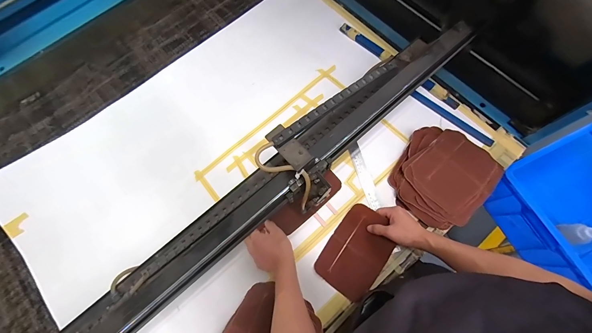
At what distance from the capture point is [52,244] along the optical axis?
2.198 ft

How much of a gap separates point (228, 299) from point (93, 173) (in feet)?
1.740

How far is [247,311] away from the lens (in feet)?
1.811

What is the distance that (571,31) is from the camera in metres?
0.661

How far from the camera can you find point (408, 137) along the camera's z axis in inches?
27.67

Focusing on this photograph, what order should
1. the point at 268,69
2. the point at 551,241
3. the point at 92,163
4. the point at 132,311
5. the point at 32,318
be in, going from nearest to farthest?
the point at 132,311 < the point at 32,318 < the point at 551,241 < the point at 92,163 < the point at 268,69

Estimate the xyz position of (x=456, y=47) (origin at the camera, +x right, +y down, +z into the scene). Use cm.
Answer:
(35.8, -26.7, 61.5)

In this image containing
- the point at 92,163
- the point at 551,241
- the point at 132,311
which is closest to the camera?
the point at 132,311

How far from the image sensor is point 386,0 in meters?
0.751

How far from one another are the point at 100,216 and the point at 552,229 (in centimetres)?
116.6

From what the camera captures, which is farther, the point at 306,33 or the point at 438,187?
the point at 306,33

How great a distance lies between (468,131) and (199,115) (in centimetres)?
81.8

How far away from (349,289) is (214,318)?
0.304 m

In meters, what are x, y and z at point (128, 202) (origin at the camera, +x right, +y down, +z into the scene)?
(-0.484, 0.105, 0.793)

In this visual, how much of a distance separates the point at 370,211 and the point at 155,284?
0.462 metres

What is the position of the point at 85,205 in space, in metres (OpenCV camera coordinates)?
(-0.567, 0.104, 0.740)

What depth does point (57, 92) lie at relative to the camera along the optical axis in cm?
78.2

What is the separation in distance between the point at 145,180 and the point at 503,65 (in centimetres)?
100.4

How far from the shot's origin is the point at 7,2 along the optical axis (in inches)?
31.08

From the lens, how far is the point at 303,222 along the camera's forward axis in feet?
2.189

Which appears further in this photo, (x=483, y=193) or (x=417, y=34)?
(x=417, y=34)

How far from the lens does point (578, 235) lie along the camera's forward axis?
0.753 metres

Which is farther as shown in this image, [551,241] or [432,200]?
[551,241]
